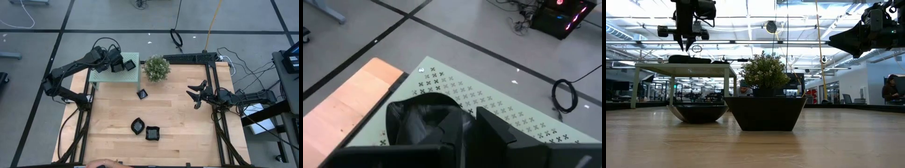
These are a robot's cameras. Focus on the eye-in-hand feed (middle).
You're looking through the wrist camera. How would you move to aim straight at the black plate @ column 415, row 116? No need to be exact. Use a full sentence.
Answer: The alignment correction needed for the black plate @ column 415, row 116 in the tool frame is 2 in left and 1 in down.
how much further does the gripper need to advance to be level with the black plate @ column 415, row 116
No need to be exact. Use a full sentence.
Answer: The fingertips would draw even with the black plate @ column 415, row 116 after a forward move of 2 in.
